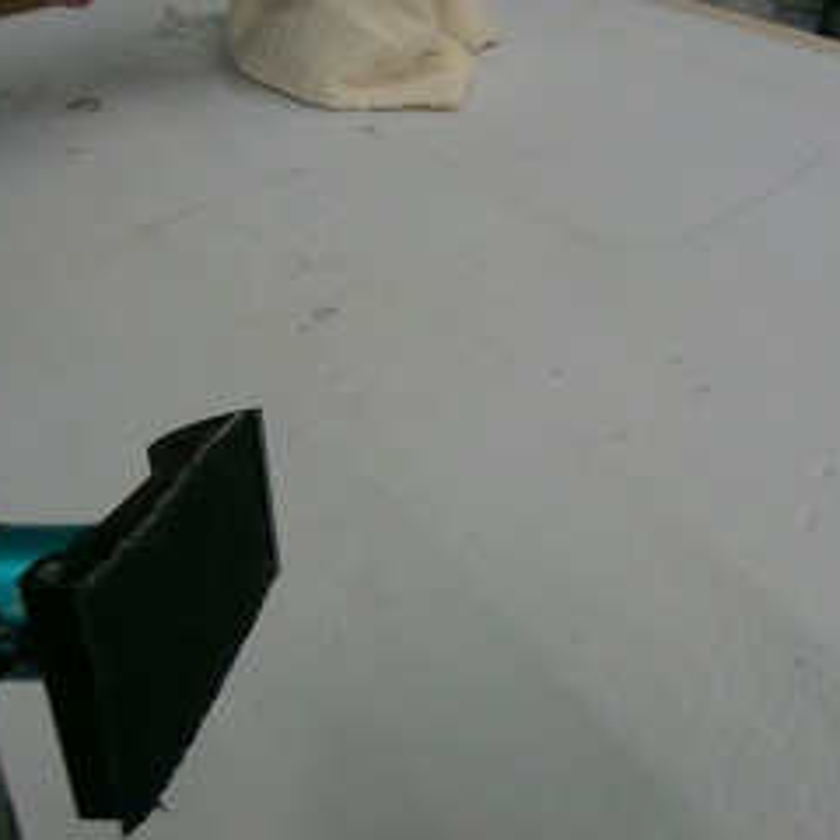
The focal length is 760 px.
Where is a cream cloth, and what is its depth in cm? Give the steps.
Location: (355, 54)
Opposite edges: (232, 54), (470, 54)
Apparent size = 470 − 232 = 238 px
True size ≈ 12.8 cm
Distance = focal length × true size ÷ apparent size = 760 × 12.8 ÷ 238 = 40.9 cm
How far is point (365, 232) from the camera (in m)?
0.292
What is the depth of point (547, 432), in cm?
21.4
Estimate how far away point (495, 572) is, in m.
0.181
